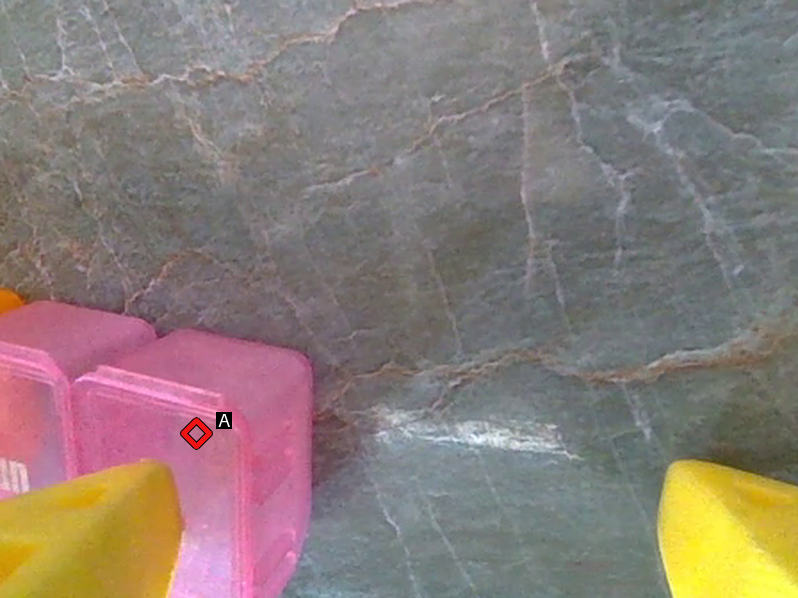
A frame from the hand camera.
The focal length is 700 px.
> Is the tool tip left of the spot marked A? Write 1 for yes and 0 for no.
0
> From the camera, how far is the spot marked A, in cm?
around 9.2cm
